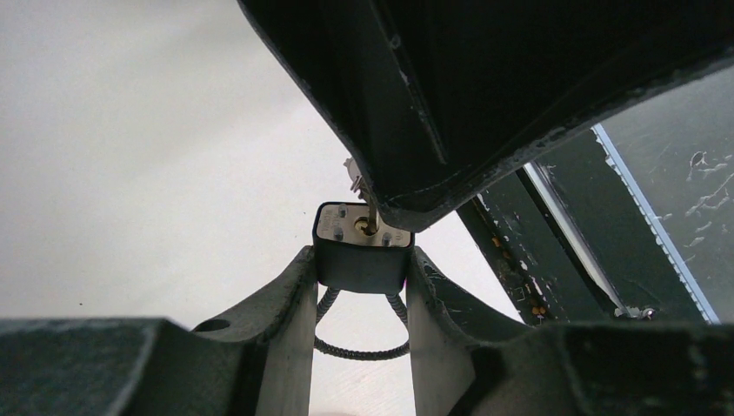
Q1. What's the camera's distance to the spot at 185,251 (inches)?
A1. 13.4 in, roughly.

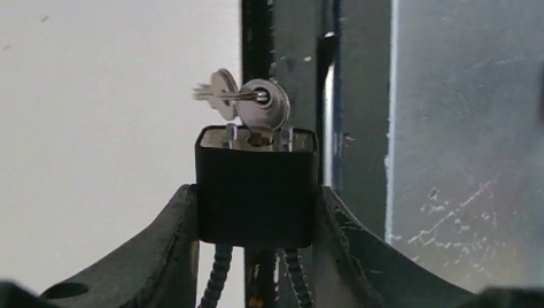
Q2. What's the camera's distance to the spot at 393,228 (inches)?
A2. 17.1 in, roughly.

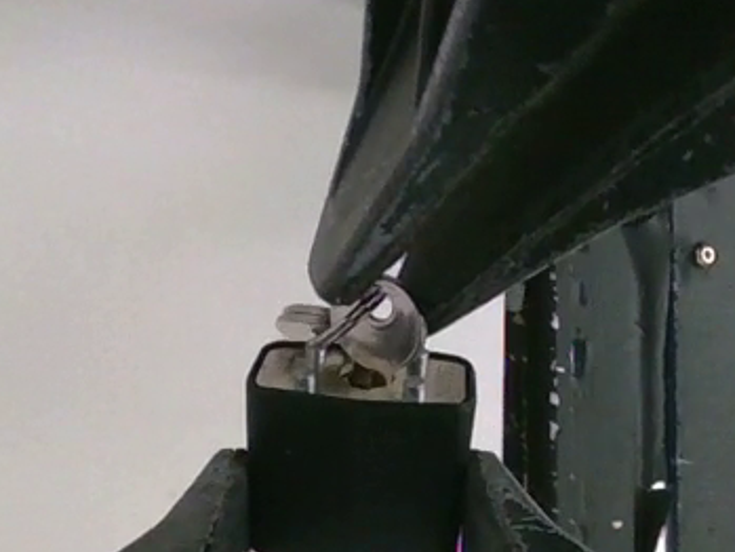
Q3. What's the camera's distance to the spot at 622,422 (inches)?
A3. 15.4 in, roughly.

